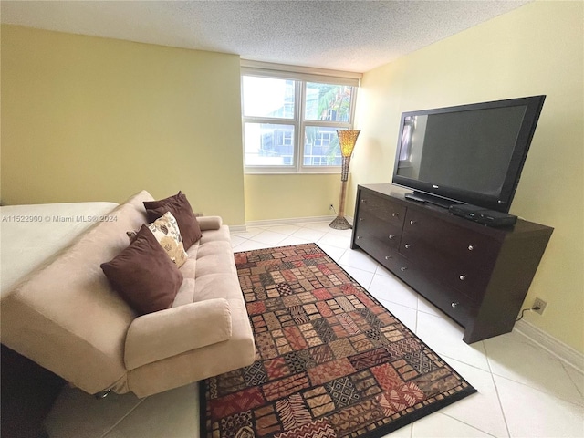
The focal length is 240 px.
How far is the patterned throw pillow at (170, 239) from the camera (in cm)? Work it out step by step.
Endpoints: (155, 219), (185, 262)
Physical span ~ 35.3 cm
Apparent span = sqrt((185 - 155)**2 + (262 - 219)**2) = 52 px
Distance from the camera = focal length * physical span / apparent span = 240 * 35.3 / 52 = 162.9 cm
